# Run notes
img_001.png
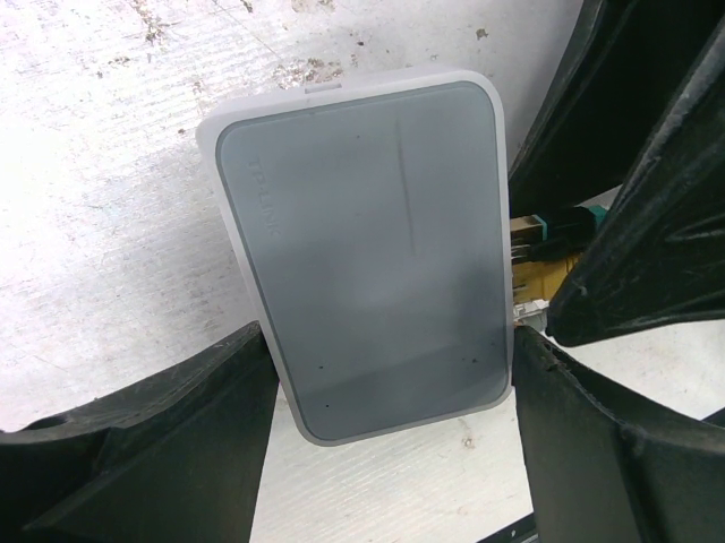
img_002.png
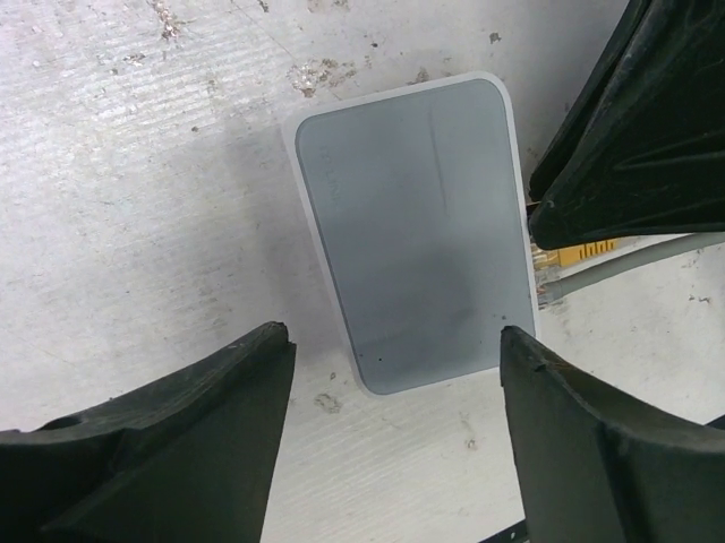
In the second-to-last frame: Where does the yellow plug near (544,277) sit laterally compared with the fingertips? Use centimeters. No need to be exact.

4 to the right

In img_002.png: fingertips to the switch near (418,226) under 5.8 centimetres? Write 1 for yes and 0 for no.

1

